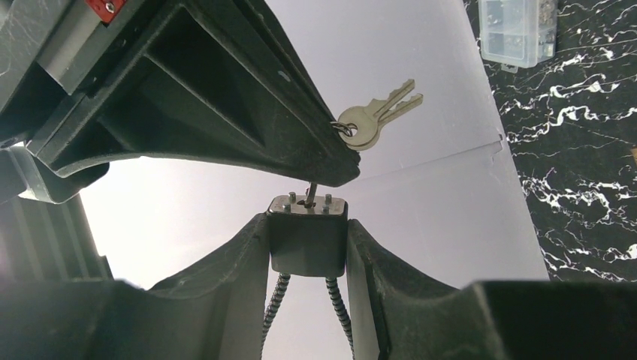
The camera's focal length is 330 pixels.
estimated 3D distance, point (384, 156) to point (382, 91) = 148 mm.
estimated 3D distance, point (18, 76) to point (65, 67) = 15 mm.
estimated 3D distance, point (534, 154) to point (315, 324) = 569 mm.
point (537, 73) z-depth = 540 mm.
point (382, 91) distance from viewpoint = 735 mm.
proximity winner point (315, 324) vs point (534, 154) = Point (534, 154).
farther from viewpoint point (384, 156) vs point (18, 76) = Point (384, 156).
